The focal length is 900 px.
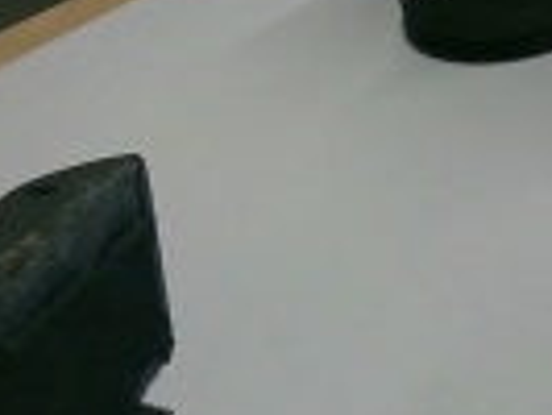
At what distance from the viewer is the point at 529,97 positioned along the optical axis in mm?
285

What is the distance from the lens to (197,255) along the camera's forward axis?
0.271 m

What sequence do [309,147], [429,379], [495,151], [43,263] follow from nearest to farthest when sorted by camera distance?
[43,263], [429,379], [495,151], [309,147]

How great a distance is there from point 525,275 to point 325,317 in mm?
51

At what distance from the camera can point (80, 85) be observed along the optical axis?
39.5 cm

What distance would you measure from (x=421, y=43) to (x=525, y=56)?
4.0 cm

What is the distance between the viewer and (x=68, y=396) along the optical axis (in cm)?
8.4

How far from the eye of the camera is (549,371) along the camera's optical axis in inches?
7.51

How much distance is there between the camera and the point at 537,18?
29.8 centimetres

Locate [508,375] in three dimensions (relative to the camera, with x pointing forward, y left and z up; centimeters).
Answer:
(19.4, -5.1, -3.7)

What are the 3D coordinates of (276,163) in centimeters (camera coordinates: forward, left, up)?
(29.9, -0.1, 1.4)

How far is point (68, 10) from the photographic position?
0.520 metres

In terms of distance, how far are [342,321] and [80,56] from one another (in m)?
0.235

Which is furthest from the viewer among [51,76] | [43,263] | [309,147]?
[51,76]

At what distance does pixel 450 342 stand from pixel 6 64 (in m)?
0.330

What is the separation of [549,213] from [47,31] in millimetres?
334

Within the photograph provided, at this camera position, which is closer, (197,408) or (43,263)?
(43,263)

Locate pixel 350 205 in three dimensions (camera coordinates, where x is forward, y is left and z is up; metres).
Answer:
(0.267, -0.023, 0.001)

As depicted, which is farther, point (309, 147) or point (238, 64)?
point (238, 64)

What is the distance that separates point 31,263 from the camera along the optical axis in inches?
3.22

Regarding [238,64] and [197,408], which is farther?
[238,64]

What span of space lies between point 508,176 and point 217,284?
0.284 ft

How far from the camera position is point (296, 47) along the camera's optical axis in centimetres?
36.7
